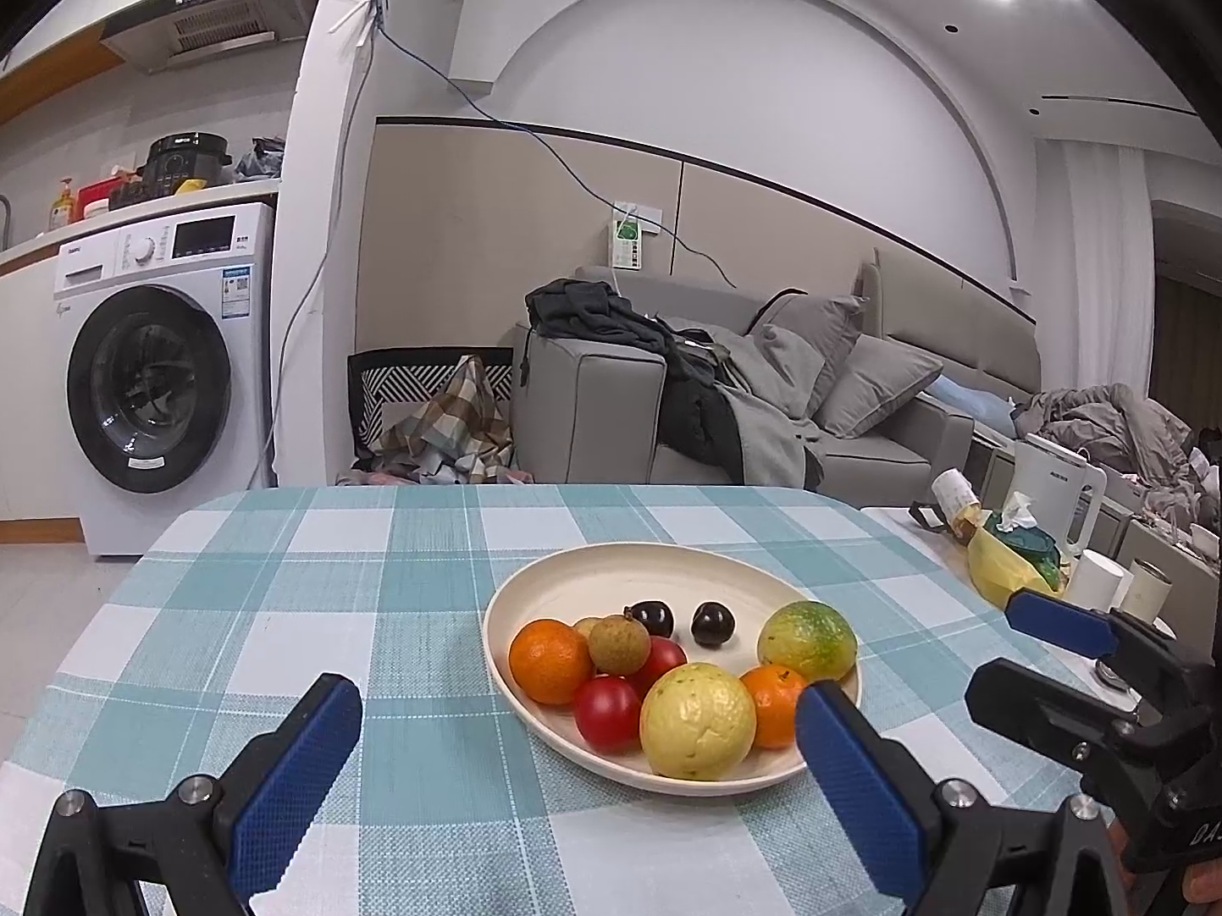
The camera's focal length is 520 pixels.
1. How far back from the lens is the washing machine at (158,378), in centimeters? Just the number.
98.9
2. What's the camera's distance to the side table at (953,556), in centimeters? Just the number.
67.1
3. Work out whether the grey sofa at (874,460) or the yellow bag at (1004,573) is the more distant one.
grey sofa
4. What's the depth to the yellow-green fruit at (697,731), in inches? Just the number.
6.9
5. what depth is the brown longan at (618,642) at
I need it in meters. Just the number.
0.217
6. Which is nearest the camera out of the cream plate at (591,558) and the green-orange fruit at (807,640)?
green-orange fruit
